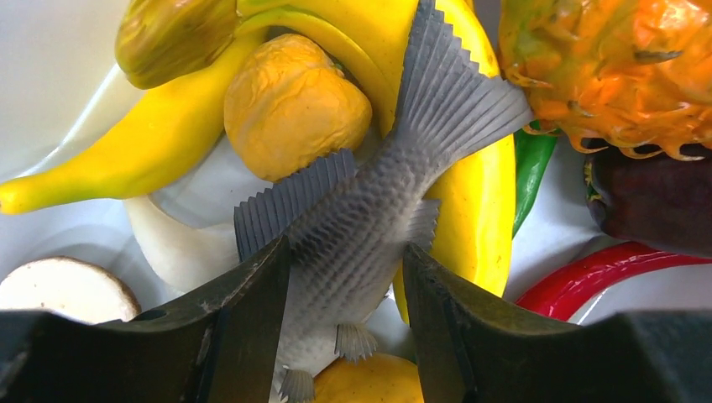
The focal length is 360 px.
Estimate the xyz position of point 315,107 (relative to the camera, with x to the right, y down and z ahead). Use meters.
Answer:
(-0.013, -0.037, 0.136)

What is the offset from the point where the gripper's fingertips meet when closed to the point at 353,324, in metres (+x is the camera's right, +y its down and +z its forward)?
(0.004, 0.031, 0.003)

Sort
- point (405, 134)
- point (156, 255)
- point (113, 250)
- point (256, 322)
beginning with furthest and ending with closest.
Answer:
point (113, 250) > point (156, 255) > point (405, 134) > point (256, 322)

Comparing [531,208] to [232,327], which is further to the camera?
[531,208]

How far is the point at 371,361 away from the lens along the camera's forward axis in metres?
0.17

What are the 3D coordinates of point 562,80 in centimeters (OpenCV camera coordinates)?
(6.3, -3.7, 10.6)

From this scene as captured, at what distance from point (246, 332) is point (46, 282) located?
14.2 cm

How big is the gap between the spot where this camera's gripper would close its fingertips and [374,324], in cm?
6.4

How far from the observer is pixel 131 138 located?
0.15 m

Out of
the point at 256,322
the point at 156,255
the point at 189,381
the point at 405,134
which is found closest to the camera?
the point at 189,381

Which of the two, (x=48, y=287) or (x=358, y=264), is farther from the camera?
(x=48, y=287)

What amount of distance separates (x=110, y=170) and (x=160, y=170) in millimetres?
19

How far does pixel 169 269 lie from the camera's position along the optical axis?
0.16 m

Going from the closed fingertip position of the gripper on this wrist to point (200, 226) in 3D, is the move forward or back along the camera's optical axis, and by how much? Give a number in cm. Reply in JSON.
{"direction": "forward", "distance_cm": 4.1}

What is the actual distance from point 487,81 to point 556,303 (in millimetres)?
121

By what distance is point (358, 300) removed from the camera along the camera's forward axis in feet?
0.48

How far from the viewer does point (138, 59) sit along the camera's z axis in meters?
0.11

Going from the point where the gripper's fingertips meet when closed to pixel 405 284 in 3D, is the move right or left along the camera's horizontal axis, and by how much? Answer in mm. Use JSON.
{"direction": "right", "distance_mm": 23}

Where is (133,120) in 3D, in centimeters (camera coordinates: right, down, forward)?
(-9.0, -3.5, 14.9)

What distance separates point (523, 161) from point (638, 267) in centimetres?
7.7

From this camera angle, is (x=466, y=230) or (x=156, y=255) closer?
(x=466, y=230)

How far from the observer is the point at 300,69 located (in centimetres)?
13.6

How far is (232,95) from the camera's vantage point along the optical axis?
145 millimetres

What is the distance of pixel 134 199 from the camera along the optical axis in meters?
0.17

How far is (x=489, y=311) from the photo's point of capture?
78mm

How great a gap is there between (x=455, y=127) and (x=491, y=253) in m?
0.05

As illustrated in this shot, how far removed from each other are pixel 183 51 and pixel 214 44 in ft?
0.04
